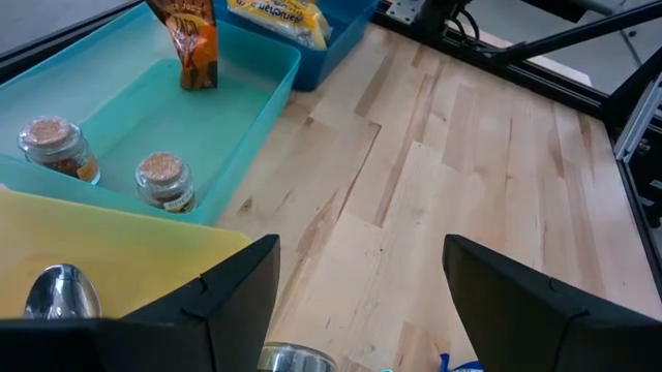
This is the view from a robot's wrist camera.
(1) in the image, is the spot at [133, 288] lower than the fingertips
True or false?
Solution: true
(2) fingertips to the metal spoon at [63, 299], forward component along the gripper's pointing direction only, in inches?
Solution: 3.2 in
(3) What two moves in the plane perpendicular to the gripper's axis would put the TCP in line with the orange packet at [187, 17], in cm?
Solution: left by 16.4 cm, up by 10.6 cm
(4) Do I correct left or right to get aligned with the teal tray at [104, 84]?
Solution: left
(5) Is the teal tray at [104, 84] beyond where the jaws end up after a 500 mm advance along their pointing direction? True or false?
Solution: false
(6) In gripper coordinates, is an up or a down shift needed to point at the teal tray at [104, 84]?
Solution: up
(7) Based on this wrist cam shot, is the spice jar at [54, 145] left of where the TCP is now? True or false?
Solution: true
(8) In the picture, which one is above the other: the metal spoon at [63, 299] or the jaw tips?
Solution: the jaw tips
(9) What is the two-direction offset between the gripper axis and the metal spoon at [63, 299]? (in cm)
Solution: left by 18.5 cm, down by 8.5 cm
